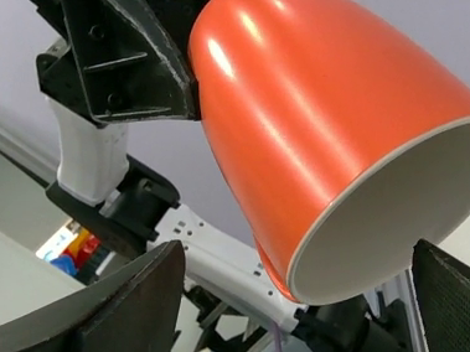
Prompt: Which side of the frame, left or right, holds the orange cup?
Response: right

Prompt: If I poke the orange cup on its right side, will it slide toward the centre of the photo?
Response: yes

